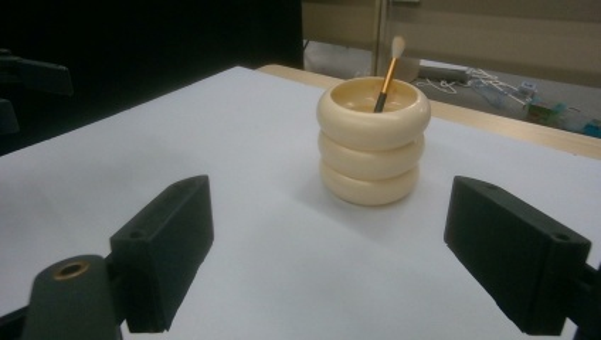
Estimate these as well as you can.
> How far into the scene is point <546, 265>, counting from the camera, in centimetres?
Approximately 6.5 centimetres.
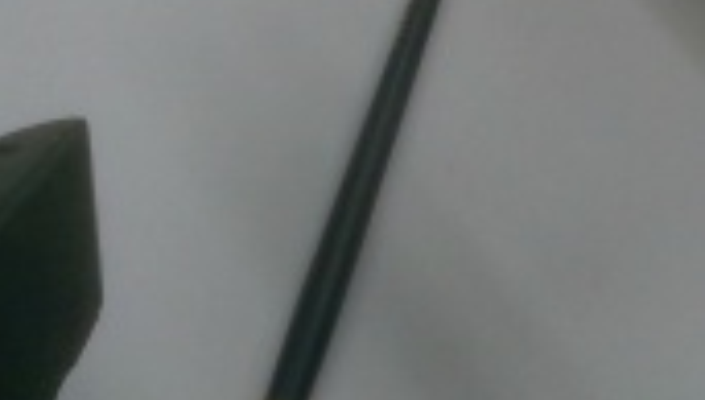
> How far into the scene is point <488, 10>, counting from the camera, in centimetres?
Approximately 18.8 centimetres.
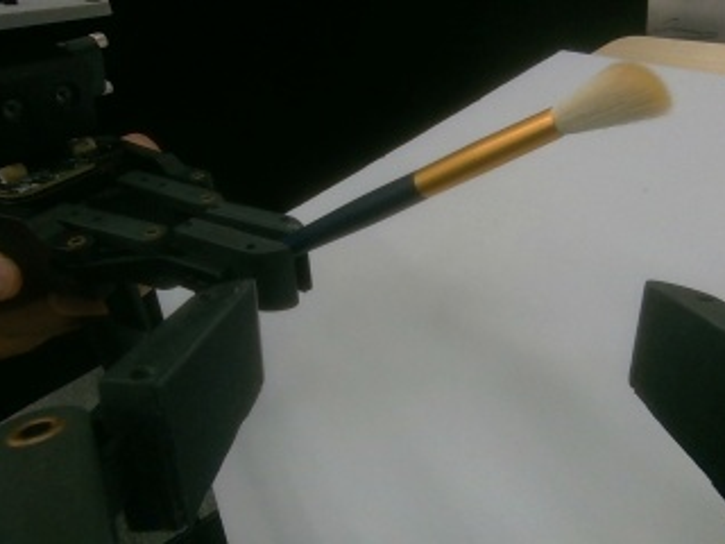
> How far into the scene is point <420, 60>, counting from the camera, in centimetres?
Approximately 109.4 centimetres.
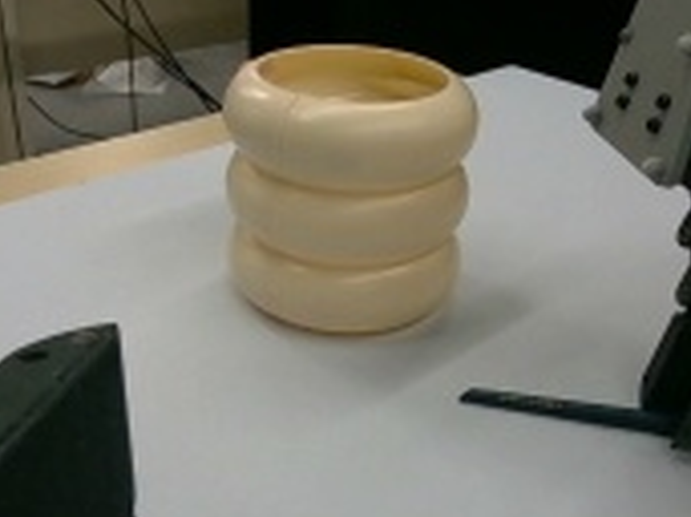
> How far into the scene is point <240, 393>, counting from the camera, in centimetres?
Approximately 33.2 centimetres.
